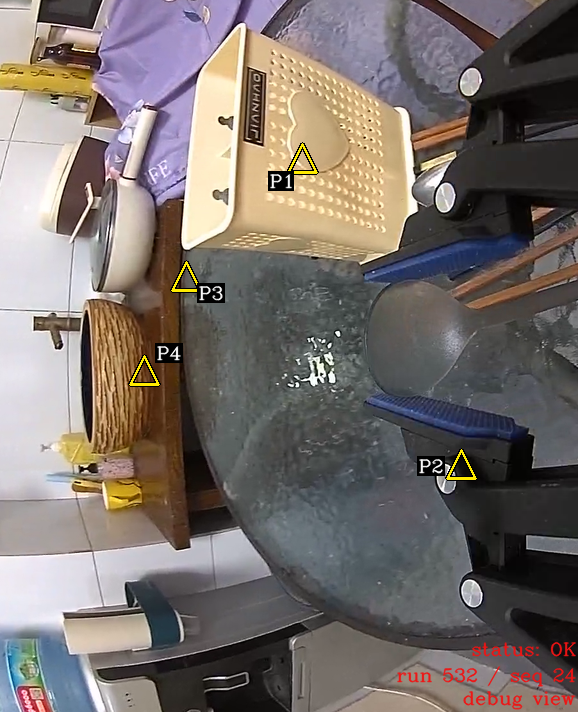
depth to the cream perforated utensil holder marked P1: 0.204 metres
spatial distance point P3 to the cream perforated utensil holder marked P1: 0.512 metres
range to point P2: 0.076 metres
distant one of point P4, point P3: point P4
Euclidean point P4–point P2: 0.821 metres
